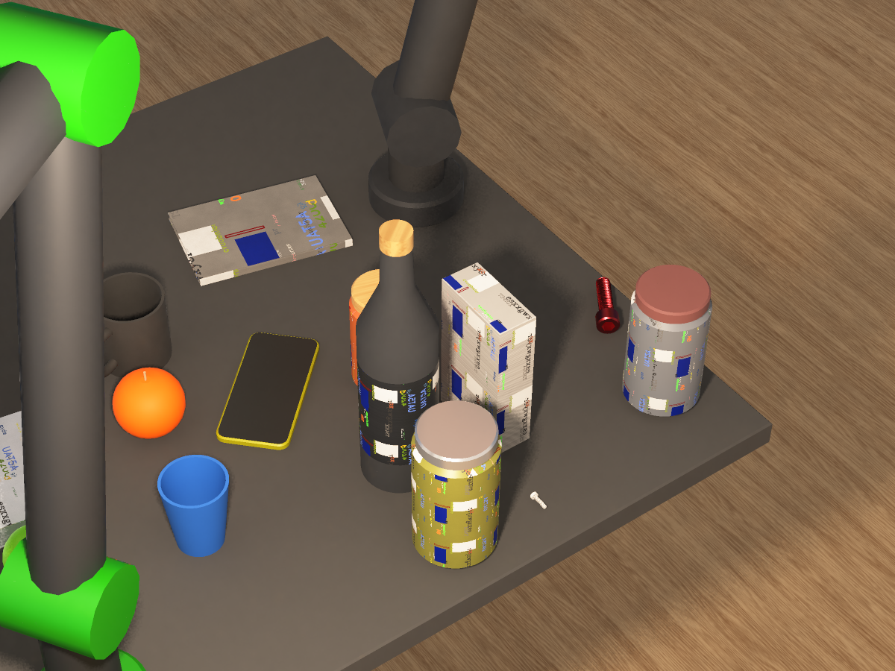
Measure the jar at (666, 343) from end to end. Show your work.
Physical span ~ 15.5 cm
Endpoints: (657, 415), (676, 265)
Apparent span = sqrt((676 - 657)**2 + (415 - 265)**2) = 151 px
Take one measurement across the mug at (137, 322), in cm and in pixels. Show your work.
Physical span ~ 9.9 cm
Endpoints: (136, 273), (138, 368)
Apparent span = sqrt((138 - 136)**2 + (368 - 273)**2) = 95 px
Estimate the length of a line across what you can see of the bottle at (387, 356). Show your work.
Physical span ~ 7.4 cm
Endpoints: (356, 356), (438, 356)
Apparent span = 438 - 356 = 82 px
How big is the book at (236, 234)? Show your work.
Physical span ~ 17.5 cm
Endpoints: (183, 249), (334, 209)
Apparent span = sqrt((334 - 183)**2 + (249 - 209)**2) = 156 px
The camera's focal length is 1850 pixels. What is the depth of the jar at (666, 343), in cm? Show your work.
Depth = focal length * physical span / apparent span = 1850 * 15.5 / 151 = 189.9 cm
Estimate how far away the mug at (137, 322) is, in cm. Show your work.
Depth = focal length * physical span / apparent span = 1850 * 9.9 / 95 = 192.8 cm
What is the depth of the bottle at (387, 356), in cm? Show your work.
Depth = focal length * physical span / apparent span = 1850 * 7.4 / 82 = 167.0 cm
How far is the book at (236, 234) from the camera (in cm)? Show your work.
Depth = focal length * physical span / apparent span = 1850 * 17.5 / 156 = 207.5 cm
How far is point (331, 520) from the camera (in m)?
1.760
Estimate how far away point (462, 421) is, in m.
1.646
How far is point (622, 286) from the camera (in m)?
3.336
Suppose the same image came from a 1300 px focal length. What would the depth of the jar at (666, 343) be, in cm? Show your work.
Depth = focal length * physical span / apparent span = 1300 * 15.5 / 151 = 133.4 cm
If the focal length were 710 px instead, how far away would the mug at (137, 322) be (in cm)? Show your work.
Depth = focal length * physical span / apparent span = 710 * 9.9 / 95 = 74.0 cm
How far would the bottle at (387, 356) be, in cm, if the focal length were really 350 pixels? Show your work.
Depth = focal length * physical span / apparent span = 350 * 7.4 / 82 = 31.6 cm
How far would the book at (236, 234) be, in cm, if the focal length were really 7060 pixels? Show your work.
Depth = focal length * physical span / apparent span = 7060 * 17.5 / 156 = 792.0 cm
